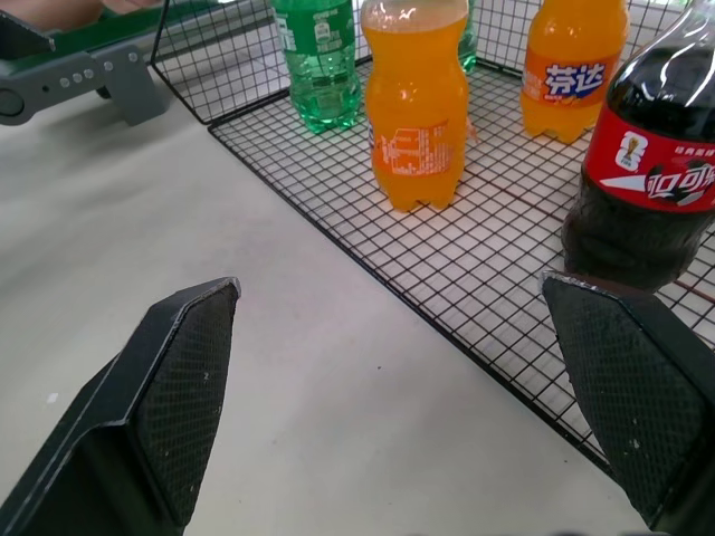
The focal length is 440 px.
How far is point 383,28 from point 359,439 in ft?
0.656

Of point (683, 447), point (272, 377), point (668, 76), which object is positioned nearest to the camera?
point (683, 447)

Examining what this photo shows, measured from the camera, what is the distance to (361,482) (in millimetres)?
178

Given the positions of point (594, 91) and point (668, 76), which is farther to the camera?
point (594, 91)

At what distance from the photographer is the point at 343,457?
18.7cm

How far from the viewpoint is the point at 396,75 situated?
23.4 centimetres

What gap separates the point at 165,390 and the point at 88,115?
490 mm

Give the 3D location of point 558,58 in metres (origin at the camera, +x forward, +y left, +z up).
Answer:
(0.281, -0.132, 0.134)

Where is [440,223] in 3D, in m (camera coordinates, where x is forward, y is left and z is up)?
(0.285, -0.057, 0.028)

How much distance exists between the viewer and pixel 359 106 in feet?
1.258

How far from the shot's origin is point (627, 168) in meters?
0.178

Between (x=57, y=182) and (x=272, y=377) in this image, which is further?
(x=57, y=182)

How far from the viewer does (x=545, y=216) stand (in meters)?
0.278

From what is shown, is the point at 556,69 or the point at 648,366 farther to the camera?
the point at 556,69

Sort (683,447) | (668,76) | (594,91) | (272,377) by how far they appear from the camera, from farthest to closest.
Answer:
(594,91) → (272,377) → (668,76) → (683,447)

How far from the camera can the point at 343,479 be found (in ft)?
0.592

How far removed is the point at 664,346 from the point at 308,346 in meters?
0.181

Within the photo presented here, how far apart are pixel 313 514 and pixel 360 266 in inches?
5.41

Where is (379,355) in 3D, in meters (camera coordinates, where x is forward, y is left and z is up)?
(0.221, -0.014, -0.045)

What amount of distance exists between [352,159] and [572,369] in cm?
28.7

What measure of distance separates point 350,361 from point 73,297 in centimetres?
18.4

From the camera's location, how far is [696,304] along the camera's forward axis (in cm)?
21.6

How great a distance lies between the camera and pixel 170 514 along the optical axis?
0.213 ft
